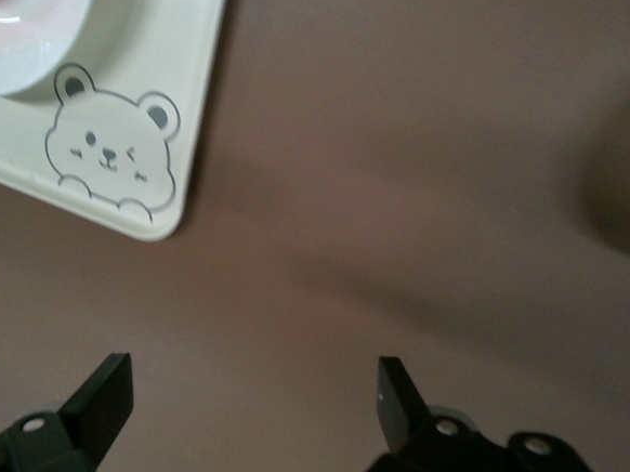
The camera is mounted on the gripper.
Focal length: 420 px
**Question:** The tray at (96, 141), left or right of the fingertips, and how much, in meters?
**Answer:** About 0.133 meters to the left.

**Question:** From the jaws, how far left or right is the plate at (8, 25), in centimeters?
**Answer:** Approximately 18.7 centimeters to the left.

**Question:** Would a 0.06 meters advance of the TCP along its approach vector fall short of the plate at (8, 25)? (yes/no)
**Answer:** Yes.

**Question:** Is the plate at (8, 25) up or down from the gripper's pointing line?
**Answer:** It's up in the gripper's frame.

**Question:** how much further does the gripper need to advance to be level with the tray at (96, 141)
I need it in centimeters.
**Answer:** Roughly 16.9 centimeters ahead of the tips.

